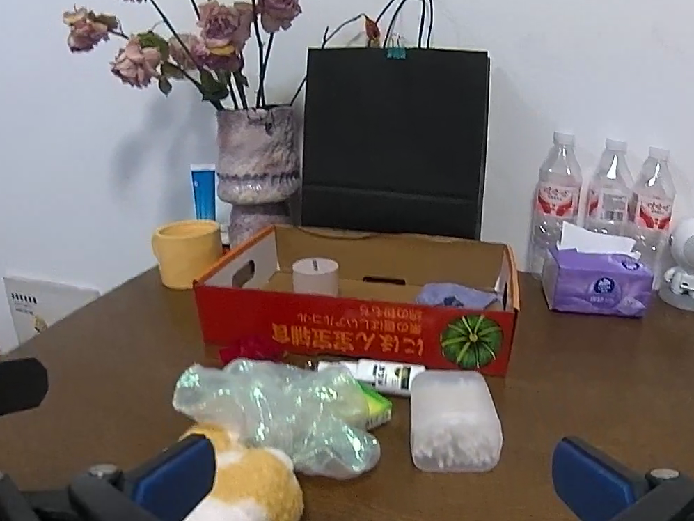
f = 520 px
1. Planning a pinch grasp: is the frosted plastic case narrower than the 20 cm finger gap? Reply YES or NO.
YES.
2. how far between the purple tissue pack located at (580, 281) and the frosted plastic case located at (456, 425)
35.2 cm.
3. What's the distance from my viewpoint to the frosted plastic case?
36.3 cm.
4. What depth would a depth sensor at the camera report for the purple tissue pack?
62.8 cm.
